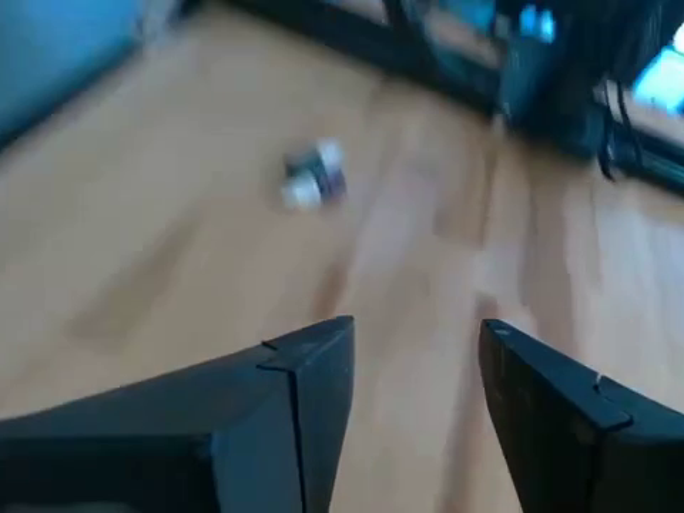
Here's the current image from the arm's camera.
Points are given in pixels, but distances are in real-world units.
The spot at pixel <91, 150> lies at a distance from the spot at pixel <517, 403> of about 32 centimeters.
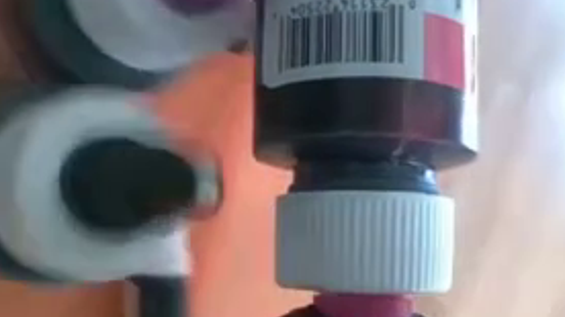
The spot at pixel <430, 82> lies at a distance from the spot at pixel <271, 129> of about 2 centimeters.
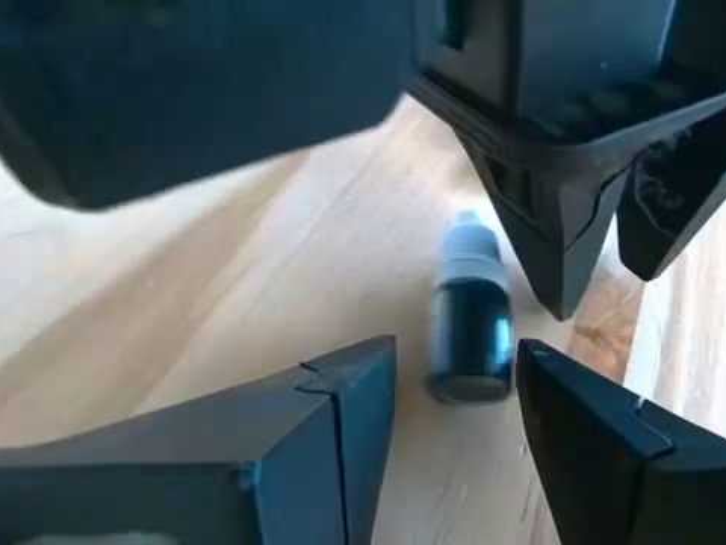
The spot at pixel <144, 311> lies at a distance from the spot at pixel <338, 332> of about 4 centimeters.
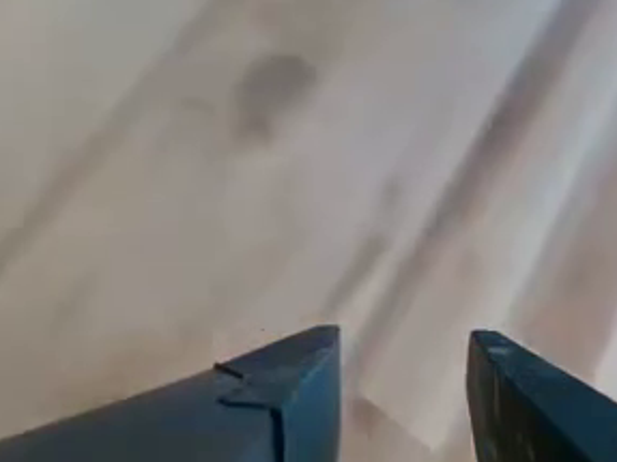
The spot at pixel <523, 91> lies at a distance from the spot at pixel <1, 61> of about 17 centimeters.
